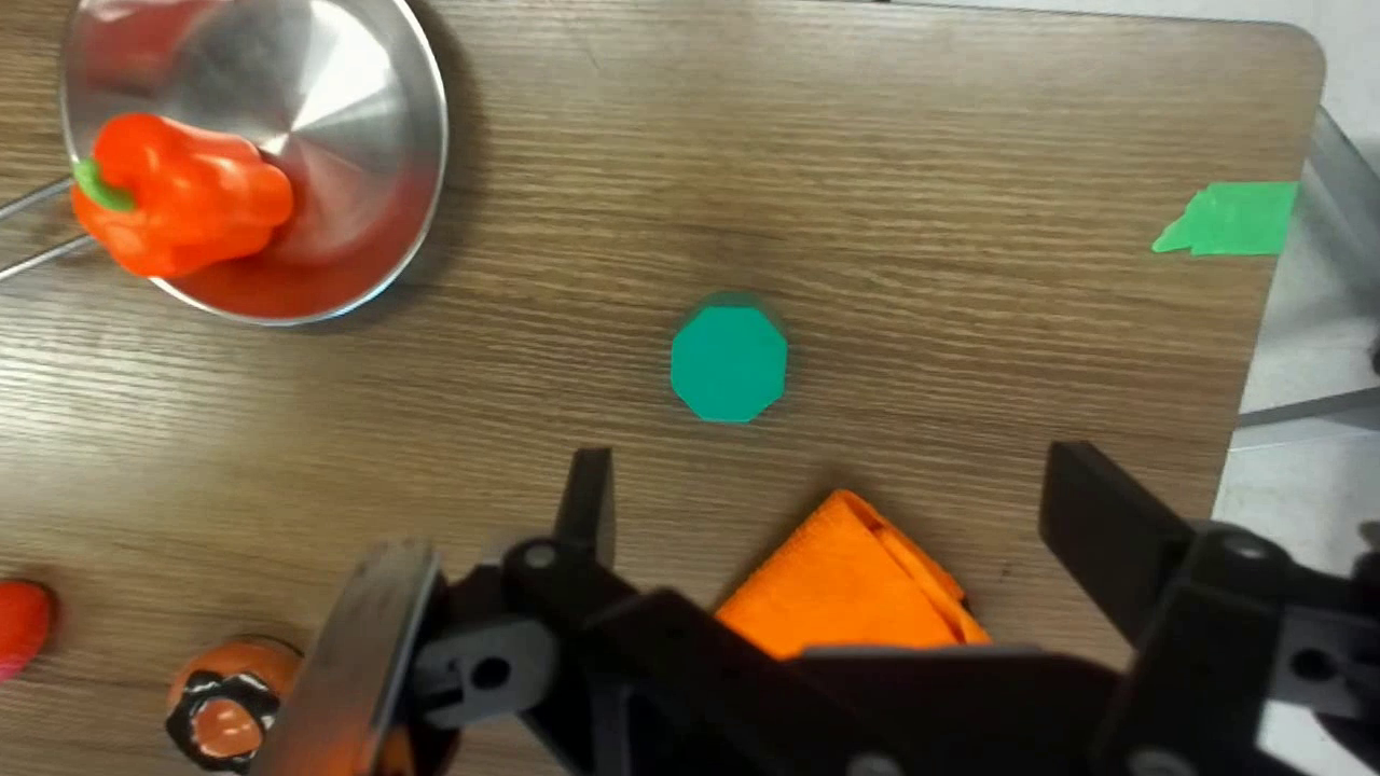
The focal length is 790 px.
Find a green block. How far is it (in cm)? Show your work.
Position in the image: (728, 365)
Endpoints: (671, 358), (787, 358)
Size in the image = 787 - 671 = 116 px
True size ≈ 4.0 cm
Distance from the camera = focal length * true size / size in the image = 790 * 4.0 / 116 = 27.2 cm
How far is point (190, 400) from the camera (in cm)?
31.8
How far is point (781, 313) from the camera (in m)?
0.288
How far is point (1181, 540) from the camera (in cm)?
12.3
